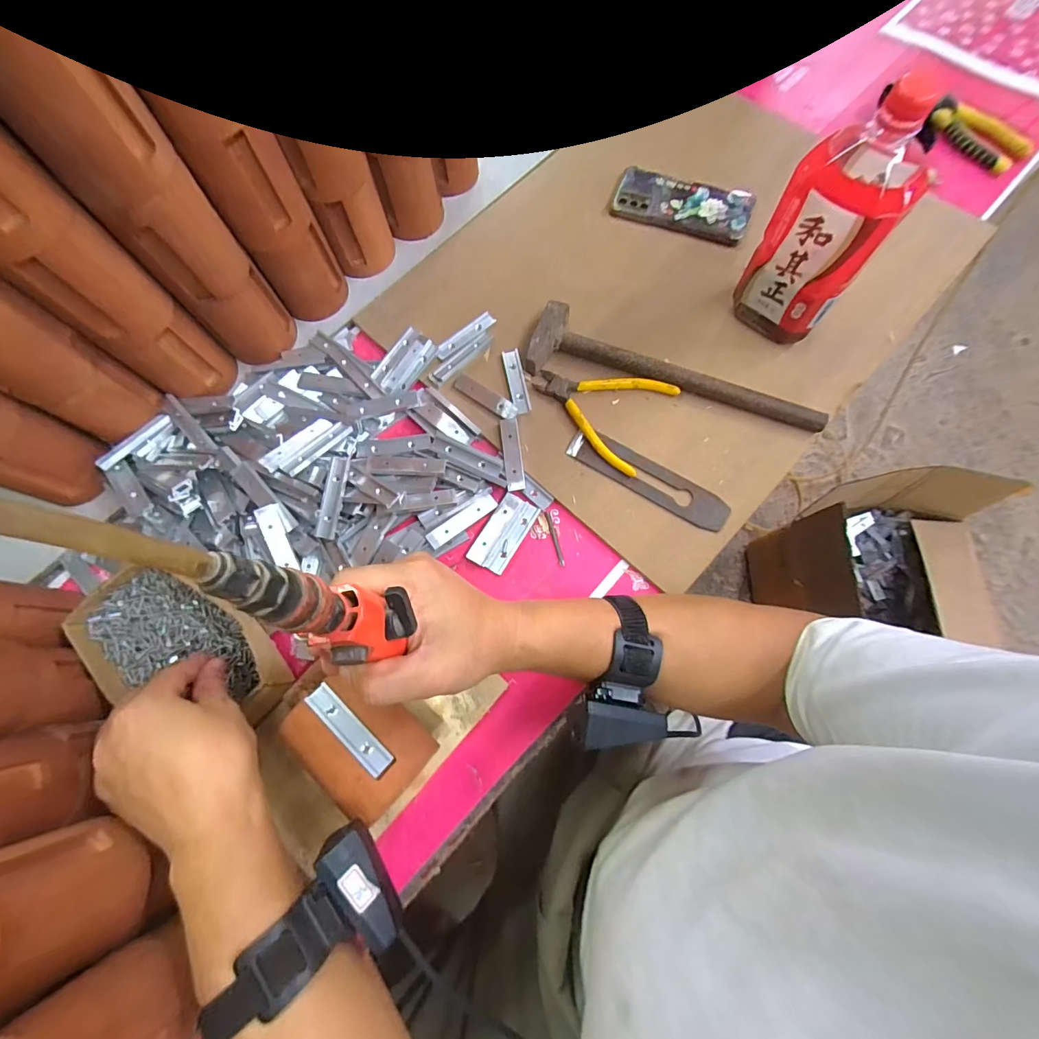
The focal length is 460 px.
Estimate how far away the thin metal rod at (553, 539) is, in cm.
46.8
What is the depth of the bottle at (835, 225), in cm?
42.5
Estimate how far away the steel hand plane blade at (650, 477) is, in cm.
47.4
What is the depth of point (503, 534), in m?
0.464
